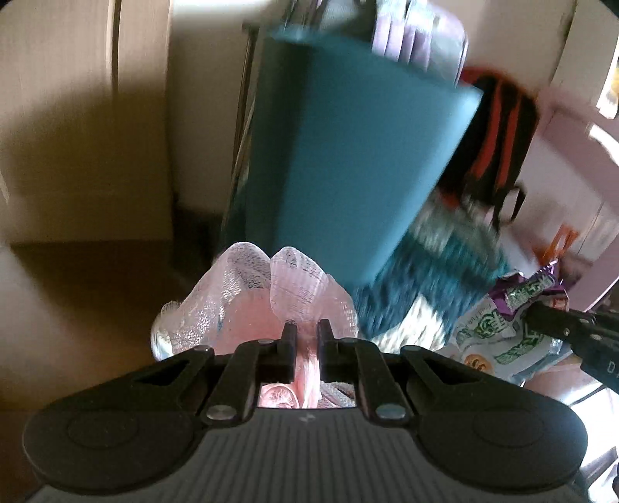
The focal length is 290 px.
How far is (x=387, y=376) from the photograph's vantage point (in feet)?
0.240

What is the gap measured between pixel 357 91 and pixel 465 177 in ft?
1.719

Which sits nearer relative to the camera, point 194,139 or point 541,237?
point 194,139

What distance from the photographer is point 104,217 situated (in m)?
0.720

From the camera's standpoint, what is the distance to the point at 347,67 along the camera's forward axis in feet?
0.597

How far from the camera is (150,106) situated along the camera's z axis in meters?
0.541

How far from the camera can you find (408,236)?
0.519 meters

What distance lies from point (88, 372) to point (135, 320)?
0.659ft

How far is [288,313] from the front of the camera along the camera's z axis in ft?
0.445

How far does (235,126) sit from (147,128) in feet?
0.751

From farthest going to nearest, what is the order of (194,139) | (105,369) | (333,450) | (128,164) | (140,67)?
(194,139), (128,164), (105,369), (140,67), (333,450)

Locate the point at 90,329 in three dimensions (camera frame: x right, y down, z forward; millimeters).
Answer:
(-583, 196, 604)

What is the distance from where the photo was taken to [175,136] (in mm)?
693

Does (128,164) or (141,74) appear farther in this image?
(128,164)

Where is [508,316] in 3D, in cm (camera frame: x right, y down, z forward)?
(13.9, 4.1, 16.2)

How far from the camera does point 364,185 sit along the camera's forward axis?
265 mm

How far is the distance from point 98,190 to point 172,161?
9.50 inches

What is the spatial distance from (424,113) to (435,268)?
323 mm

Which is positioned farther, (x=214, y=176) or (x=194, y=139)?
(x=214, y=176)

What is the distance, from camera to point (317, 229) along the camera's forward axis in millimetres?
310

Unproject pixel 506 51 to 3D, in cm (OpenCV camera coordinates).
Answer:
(50.5, -51.8, 45.6)

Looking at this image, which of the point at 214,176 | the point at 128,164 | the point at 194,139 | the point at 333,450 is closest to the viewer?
the point at 333,450

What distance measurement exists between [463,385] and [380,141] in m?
0.214
